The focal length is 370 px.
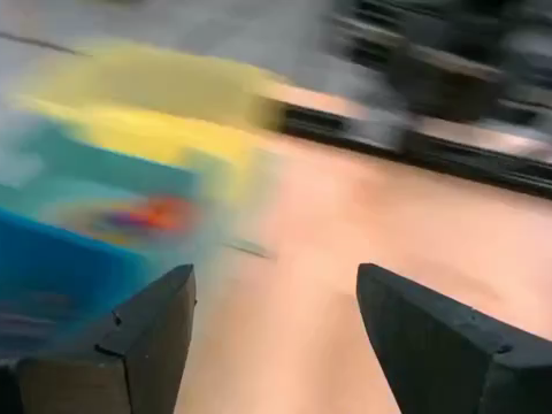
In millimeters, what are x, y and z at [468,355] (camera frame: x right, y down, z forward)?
(32, 25, 65)

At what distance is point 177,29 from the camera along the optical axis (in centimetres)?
316.6

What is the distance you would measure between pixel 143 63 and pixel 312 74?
2.54m

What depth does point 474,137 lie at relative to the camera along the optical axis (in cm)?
67.6

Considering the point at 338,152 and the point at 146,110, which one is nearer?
the point at 146,110

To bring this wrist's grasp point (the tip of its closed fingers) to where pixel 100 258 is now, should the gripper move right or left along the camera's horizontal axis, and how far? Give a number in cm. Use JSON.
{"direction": "left", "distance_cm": 9.2}

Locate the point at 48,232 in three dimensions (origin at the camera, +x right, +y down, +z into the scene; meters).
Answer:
(-0.121, 0.014, 0.188)

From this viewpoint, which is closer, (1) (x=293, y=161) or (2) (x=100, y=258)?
(2) (x=100, y=258)

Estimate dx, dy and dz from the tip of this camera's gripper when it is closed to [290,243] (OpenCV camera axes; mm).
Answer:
(16, 25, 355)

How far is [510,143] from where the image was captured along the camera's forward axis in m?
0.68

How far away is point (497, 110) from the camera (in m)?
0.29

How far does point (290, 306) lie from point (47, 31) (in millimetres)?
3588

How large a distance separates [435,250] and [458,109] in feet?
0.74

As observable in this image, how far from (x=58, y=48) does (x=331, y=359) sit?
328.8 centimetres

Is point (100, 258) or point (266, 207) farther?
point (266, 207)

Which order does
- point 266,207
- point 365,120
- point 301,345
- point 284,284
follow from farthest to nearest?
point 365,120
point 266,207
point 284,284
point 301,345

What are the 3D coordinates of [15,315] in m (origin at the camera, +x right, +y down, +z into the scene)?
(-0.157, 0.065, 0.209)

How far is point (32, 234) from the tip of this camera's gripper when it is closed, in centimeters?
15.8

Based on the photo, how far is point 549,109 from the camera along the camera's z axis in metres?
0.29

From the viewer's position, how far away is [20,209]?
25.2 centimetres

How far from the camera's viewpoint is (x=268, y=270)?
0.43 metres

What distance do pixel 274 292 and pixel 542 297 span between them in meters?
0.30

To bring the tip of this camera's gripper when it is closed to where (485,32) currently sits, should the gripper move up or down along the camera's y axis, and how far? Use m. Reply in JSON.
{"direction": "up", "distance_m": 0.146}

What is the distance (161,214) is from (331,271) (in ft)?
0.76

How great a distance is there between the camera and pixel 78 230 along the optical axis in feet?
0.88

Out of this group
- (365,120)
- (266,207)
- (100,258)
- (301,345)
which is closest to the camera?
(100,258)

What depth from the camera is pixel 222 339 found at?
0.36m
